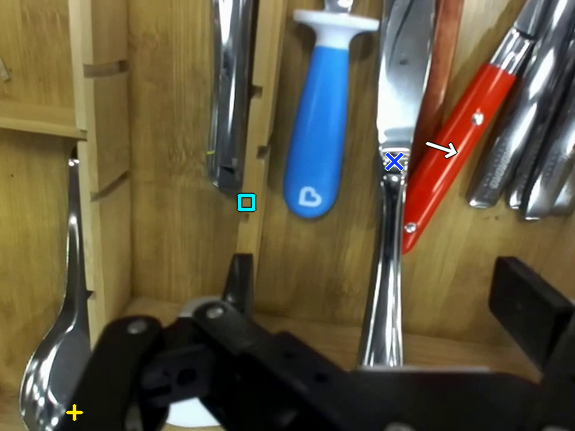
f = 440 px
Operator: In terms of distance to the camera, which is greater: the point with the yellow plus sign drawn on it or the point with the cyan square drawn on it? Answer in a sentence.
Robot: In this photo, of the point with the yellow plus sign drawn on it and the point with the cyan square drawn on it, the more distant one is the point with the cyan square drawn on it.
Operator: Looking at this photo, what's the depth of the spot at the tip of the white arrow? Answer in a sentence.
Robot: Looking through the camera, the spot at the tip of the white arrow is about 17.6 cm away.
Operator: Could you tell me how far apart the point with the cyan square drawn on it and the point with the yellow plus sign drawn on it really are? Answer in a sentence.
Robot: Measured in 3D, the distance from the point with the cyan square drawn on it to the point with the yellow plus sign drawn on it is 10.0 cm.
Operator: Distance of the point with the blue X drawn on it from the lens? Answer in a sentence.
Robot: The depth of the point with the blue X drawn on it is 17.3 cm.
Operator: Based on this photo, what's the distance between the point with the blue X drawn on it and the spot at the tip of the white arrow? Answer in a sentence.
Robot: The distance of the point with the blue X drawn on it from the spot at the tip of the white arrow is about 2.5 cm.
